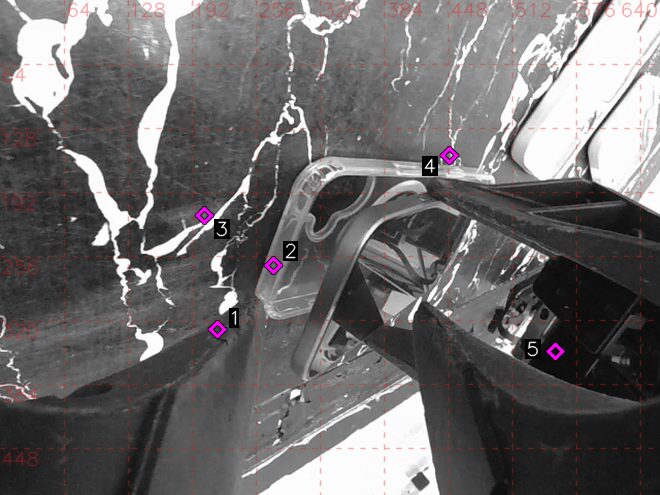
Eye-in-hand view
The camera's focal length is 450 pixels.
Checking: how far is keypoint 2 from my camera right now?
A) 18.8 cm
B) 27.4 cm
A
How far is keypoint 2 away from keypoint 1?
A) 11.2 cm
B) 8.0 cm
B
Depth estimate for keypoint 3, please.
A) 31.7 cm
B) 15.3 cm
B
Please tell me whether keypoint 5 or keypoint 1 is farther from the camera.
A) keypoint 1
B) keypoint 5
B
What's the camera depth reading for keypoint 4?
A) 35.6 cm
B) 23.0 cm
B
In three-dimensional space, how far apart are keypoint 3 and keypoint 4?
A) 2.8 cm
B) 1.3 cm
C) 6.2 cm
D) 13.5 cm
D
